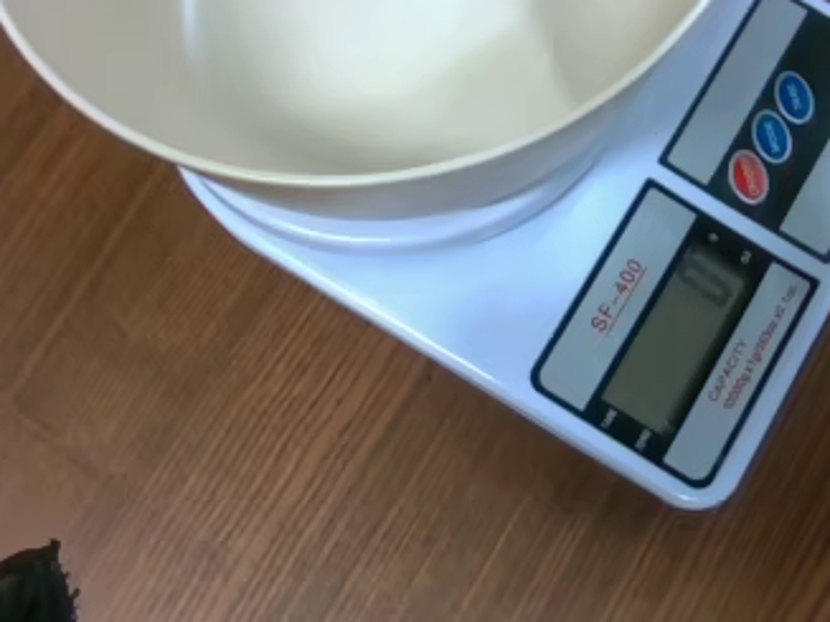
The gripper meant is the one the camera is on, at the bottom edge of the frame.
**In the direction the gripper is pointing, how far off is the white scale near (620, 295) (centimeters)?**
13.4 cm

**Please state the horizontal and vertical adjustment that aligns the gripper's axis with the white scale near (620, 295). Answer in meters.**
0.041 m right; 0.024 m down

